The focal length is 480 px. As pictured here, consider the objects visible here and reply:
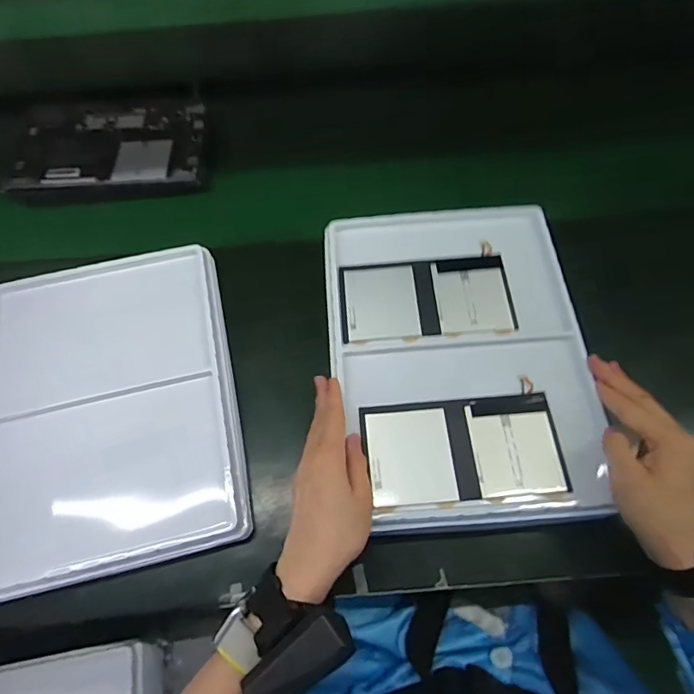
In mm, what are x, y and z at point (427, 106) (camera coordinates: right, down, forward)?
(134, -399, 798)

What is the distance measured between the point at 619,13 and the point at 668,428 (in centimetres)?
80.8

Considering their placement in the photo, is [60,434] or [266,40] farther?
[266,40]

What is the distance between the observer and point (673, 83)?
704 mm

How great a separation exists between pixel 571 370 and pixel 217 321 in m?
0.361

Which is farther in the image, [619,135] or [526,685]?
[619,135]

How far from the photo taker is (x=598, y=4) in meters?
0.854

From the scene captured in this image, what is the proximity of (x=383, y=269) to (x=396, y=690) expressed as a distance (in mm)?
403

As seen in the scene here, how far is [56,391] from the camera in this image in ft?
1.652

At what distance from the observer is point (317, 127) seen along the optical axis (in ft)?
3.105

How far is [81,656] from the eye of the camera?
53.0cm

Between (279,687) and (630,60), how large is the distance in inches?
39.01

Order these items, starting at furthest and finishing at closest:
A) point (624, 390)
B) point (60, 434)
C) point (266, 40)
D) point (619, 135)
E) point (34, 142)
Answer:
1. point (266, 40)
2. point (619, 135)
3. point (34, 142)
4. point (60, 434)
5. point (624, 390)

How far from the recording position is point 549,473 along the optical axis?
1.366 ft

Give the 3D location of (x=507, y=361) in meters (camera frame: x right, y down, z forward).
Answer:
(0.153, 0.013, 0.459)

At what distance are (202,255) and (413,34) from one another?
20.82 inches

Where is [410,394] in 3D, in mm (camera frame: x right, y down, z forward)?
(61, 45, 456)

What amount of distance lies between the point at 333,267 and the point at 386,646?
0.374 metres

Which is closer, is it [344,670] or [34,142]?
[344,670]

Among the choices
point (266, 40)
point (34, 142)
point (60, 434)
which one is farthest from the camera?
point (266, 40)

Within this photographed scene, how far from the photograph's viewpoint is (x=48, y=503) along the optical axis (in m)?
0.477

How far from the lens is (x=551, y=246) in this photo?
50.2 centimetres

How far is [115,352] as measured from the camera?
532mm
